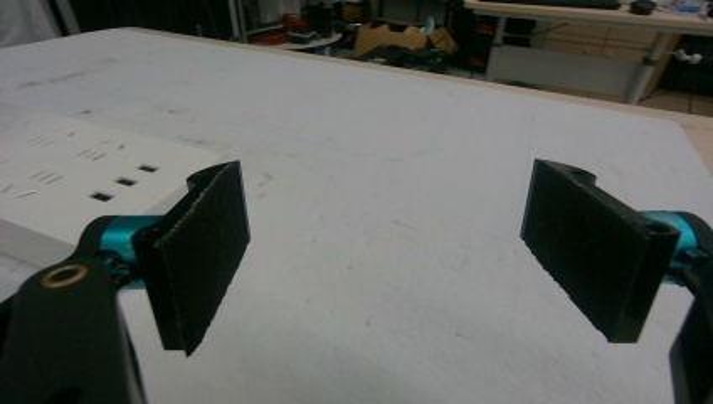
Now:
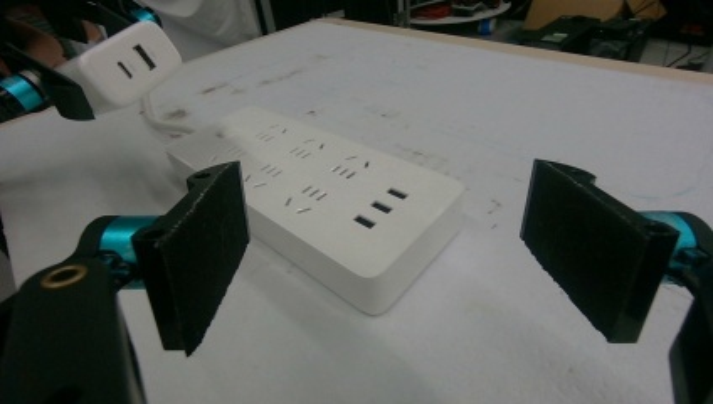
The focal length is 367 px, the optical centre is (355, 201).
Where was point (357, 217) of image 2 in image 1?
[93, 194]
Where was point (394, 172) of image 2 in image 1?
[151, 150]
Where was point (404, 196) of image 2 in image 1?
[154, 169]
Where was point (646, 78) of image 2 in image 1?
[408, 76]
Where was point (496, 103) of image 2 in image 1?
[286, 97]
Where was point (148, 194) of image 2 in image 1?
out of view
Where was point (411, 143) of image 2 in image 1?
[194, 134]
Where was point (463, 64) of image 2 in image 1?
[262, 67]
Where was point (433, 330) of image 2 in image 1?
hidden
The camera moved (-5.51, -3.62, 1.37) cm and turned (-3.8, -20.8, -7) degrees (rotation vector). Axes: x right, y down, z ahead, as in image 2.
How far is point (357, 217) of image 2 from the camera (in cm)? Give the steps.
Same point in image 1: (93, 194)
Lens distortion: small
Corrected for the turn = (93, 194) rotated by (3.8, 20.8, 7) degrees = (261, 153)
Shift in x = 261 - 357 = -96 px
Pixels from centre = 261 - 355 = -94 px
Depth = (focal length * move right - pixels from centre * move ahead) / shift = (367 * (-5.51) - (-94) * 1.37) / (-96) = (-2022.17 - (-128.78)) / (-96) = -1893.39 / (-96) = 19.7 cm
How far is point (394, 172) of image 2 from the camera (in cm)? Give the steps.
Same point in image 1: (151, 150)
Lens distortion: small
Corrected for the turn = (151, 150) rotated by (3.8, 20.8, 7) degrees = (308, 118)
Shift in x = 308 - 394 = -86 px
Pixels from centre = 308 - 355 = -47 px
Depth = (focal length * move right - pixels from centre * move ahead) / shift = (367 * (-5.51) - (-47) * 1.37) / (-86) = (-2022.17 - (-64.39)) / (-86) = -1957.78 / (-86) = 22.8 cm
